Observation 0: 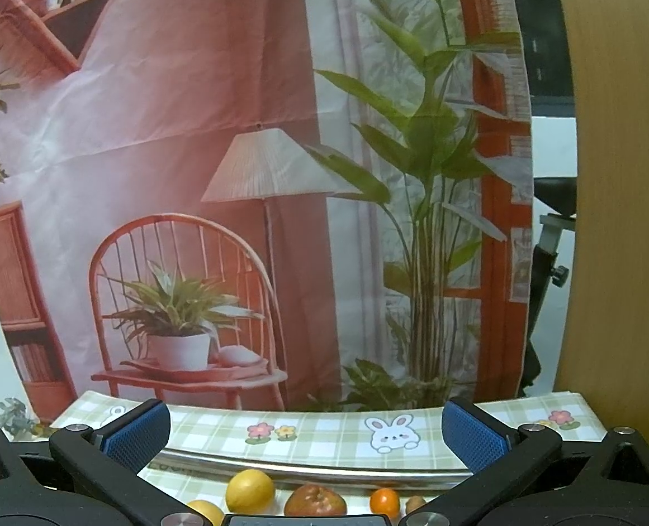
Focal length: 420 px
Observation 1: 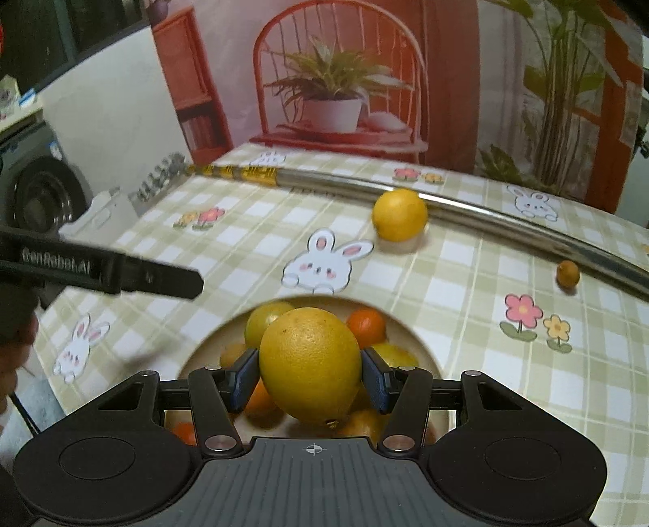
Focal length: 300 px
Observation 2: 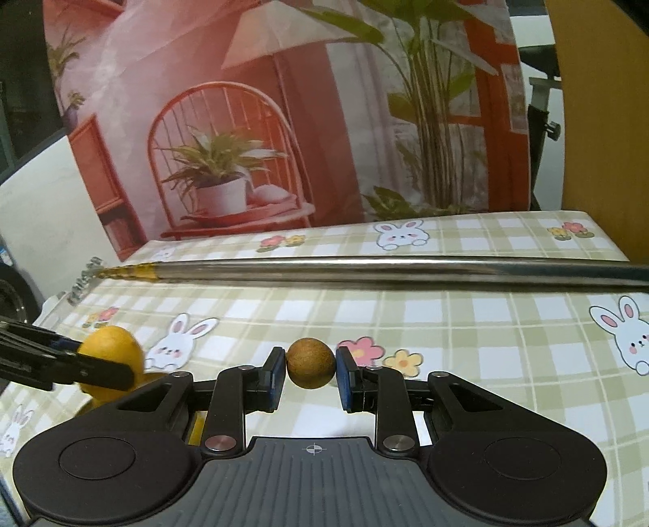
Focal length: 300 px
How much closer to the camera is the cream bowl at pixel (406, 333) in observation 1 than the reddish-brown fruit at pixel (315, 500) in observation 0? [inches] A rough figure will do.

7 inches

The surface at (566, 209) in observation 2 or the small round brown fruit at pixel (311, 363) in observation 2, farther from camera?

The surface at (566, 209) in observation 2

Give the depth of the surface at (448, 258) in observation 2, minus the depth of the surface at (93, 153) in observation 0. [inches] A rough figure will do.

-17 inches

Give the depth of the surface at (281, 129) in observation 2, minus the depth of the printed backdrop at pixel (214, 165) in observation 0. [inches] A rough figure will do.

-5 inches

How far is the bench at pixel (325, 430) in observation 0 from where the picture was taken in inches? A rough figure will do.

About 23 inches

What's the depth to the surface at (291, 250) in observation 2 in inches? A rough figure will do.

About 17 inches

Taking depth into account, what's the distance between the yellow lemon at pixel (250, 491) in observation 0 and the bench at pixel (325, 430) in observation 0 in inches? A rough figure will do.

About 8 inches

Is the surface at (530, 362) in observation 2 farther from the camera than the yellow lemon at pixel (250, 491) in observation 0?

No

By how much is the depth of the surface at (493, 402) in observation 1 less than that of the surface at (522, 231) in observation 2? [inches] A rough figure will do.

10 inches

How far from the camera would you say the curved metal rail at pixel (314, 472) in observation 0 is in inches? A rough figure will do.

About 18 inches

